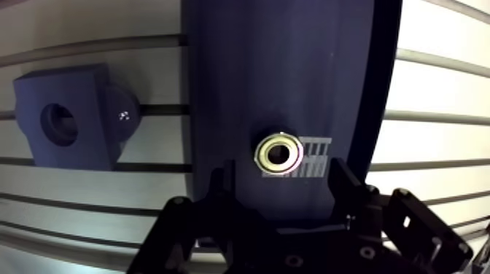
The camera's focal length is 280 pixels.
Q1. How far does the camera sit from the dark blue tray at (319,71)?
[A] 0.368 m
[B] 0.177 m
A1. [B] 0.177 m

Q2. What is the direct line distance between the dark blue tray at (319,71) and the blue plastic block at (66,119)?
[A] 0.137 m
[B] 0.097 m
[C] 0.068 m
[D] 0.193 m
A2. [D] 0.193 m

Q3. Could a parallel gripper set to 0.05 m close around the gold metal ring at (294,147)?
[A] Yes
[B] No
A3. [A] Yes

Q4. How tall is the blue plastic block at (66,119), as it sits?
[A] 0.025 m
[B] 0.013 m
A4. [A] 0.025 m

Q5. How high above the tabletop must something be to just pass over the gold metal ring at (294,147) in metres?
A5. 0.017 m

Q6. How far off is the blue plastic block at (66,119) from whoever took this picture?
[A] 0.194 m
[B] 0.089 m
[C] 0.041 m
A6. [A] 0.194 m

